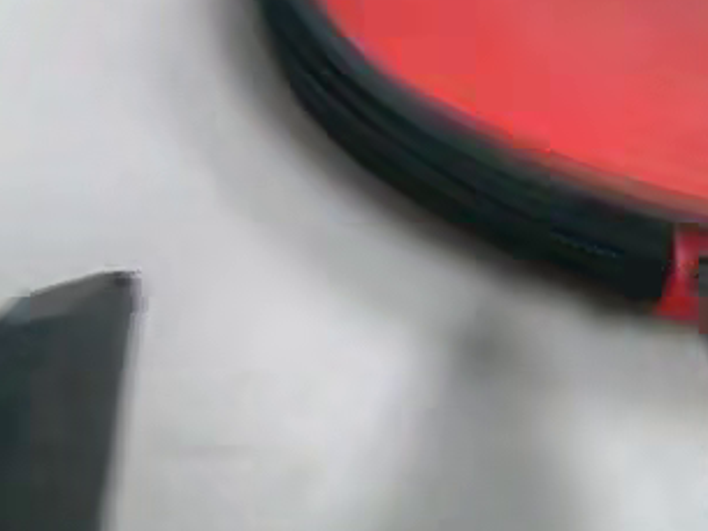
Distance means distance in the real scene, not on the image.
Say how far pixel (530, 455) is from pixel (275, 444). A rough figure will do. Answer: Approx. 4 cm
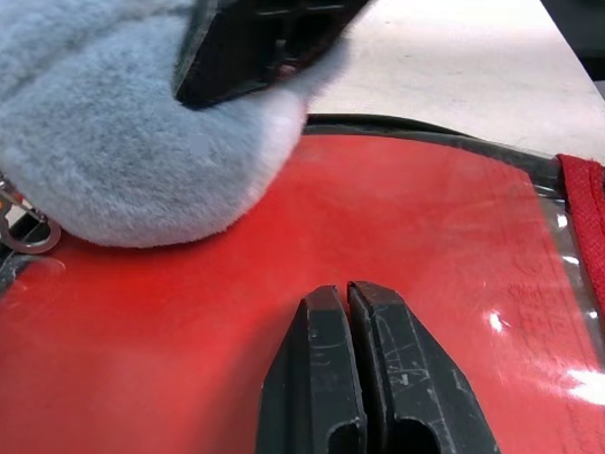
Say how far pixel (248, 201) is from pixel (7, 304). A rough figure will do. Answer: Approx. 6 cm
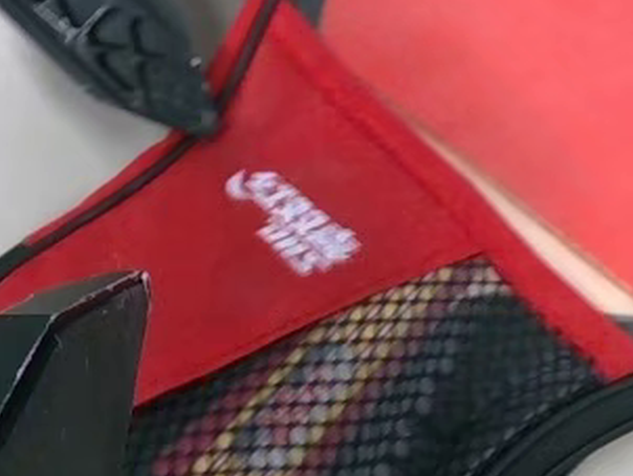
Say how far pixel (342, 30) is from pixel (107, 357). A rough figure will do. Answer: Approx. 15 cm
